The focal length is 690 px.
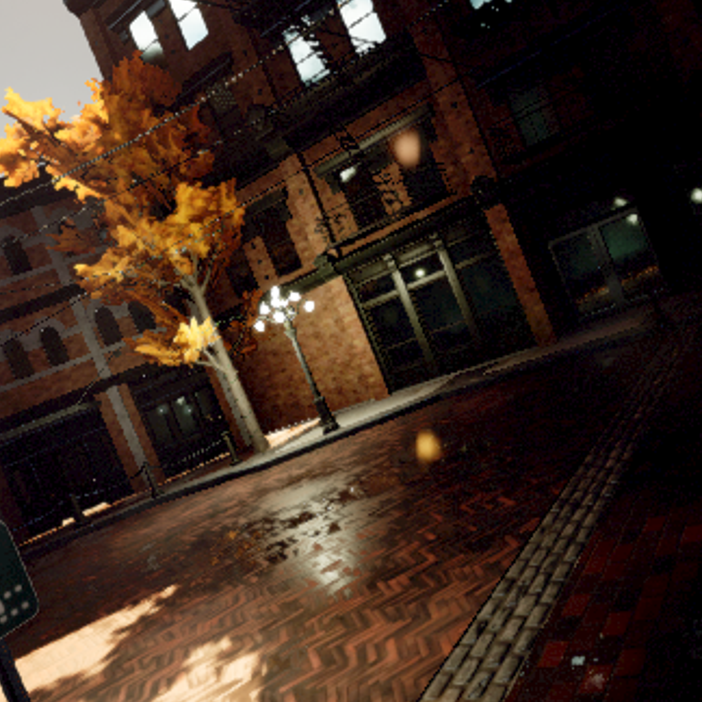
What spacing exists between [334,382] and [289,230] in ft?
14.7

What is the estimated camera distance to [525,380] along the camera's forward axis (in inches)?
533

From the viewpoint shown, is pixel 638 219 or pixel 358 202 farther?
pixel 358 202

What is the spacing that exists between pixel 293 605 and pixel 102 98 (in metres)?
12.7

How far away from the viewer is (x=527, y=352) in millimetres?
16312

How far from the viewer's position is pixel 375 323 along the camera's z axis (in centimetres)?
1879

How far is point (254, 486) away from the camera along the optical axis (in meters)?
14.7

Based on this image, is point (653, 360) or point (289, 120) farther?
point (289, 120)

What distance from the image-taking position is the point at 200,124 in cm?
1852

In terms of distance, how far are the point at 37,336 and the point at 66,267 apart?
2123mm

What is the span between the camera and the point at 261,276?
812 inches

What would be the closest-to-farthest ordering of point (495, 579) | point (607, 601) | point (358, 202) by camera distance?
1. point (607, 601)
2. point (495, 579)
3. point (358, 202)

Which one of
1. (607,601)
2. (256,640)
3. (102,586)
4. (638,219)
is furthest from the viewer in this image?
(638,219)

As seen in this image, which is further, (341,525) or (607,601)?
(341,525)

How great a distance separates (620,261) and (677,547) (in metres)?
12.1

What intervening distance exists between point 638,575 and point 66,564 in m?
13.2

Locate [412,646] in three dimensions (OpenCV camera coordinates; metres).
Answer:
(0.47, 2.10, 5.05)

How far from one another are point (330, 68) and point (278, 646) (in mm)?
15074

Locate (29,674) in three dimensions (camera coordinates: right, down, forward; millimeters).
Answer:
(-3616, 3669, 8523)

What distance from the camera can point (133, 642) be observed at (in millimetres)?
8001

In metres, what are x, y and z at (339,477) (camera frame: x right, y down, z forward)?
(-0.15, 2.11, 11.94)

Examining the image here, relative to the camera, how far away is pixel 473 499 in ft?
25.2

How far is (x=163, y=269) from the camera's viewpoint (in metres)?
18.8
